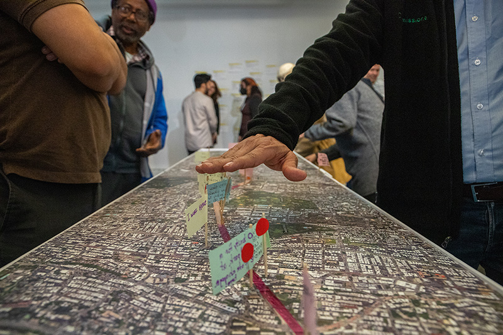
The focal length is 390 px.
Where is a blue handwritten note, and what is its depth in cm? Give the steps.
Position in the image: (232, 259)
Edges: (211, 285), (256, 224)
Apparent span = sqrt((256 - 211)^2 + (285 - 224)^2) = 76 px
Actual span ≈ 10.1 cm
Distance from the camera = focal length * actual span / apparent span = 390 * 10.1 / 76 = 51.8 cm
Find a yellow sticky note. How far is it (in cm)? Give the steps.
Position in the image: (197, 215)
Edges: (188, 236), (205, 195)
Apparent span = sqrt((205 - 188)^2 + (236 - 195)^2) = 44 px
Actual span ≈ 7.7 cm
Distance from the camera = focal length * actual span / apparent span = 390 * 7.7 / 44 = 68.2 cm
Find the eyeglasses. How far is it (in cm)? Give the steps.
Position in the image: (129, 10)
Edges: (115, 6), (148, 18)
Apparent span = sqrt((148 - 115)^2 + (18 - 6)^2) = 35 px
Actual span ≈ 13.4 cm
Distance from the camera = focal length * actual span / apparent span = 390 * 13.4 / 35 = 149.3 cm
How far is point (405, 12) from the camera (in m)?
0.827
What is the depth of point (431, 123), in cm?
80.0
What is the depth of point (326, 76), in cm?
82.3
